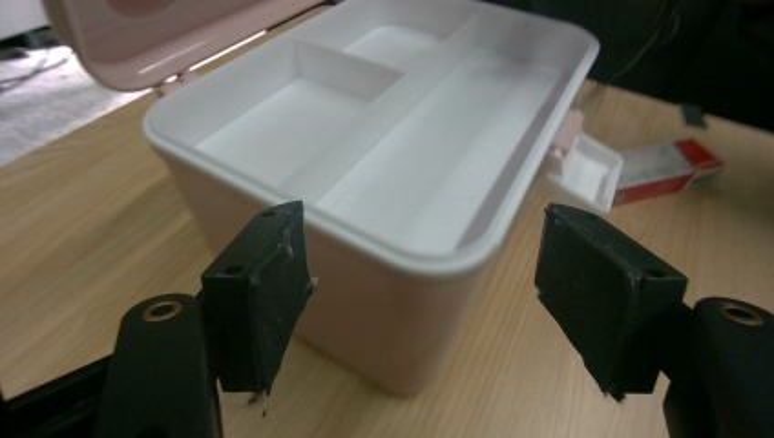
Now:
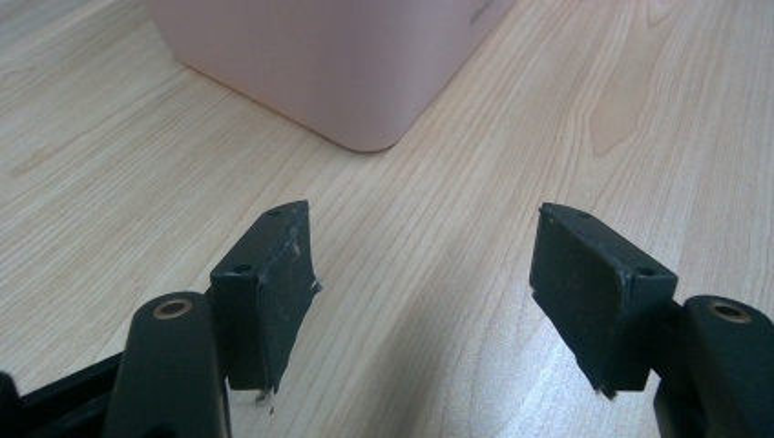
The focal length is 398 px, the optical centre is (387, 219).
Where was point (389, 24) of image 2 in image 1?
[430, 348]
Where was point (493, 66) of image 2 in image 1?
[502, 294]
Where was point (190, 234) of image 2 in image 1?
out of view
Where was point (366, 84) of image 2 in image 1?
[407, 371]
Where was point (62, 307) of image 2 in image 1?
out of view
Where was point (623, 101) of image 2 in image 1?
hidden
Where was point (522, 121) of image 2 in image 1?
[531, 355]
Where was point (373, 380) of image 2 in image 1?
out of view
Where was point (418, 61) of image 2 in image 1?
[448, 348]
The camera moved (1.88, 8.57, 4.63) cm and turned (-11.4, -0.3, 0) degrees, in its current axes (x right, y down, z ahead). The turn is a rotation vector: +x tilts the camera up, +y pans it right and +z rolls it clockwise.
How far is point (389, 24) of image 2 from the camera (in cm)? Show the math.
Same point in image 1: (430, 348)
Lens distortion: small
Corrected for the turn = (430, 348) rotated by (11.4, 0.3, 0) degrees = (430, 265)
Shift in y = 265 - 24 = 241 px
Pixels from centre = 265 - 219 = 46 px
Depth = (focal length * move down - pixels from centre * move ahead) / shift = (398 * 8.57 - 46 * 4.63) / 241 = (3410.86 - 212.98) / 241 = 3197.88 / 241 = 13.3 cm
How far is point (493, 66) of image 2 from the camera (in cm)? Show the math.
Same point in image 1: (502, 294)
Lens distortion: small
Corrected for the turn = (502, 294) rotated by (11.4, 0.3, 0) degrees = (502, 214)
Shift in y = 214 - 66 = 148 px
Pixels from centre = 214 - 219 = -5 px
Depth = (focal length * move down - pixels from centre * move ahead) / shift = (398 * 8.57 - (-5) * 4.63) / 148 = (3410.86 - (-23.15)) / 148 = 3434.01 / 148 = 23.2 cm
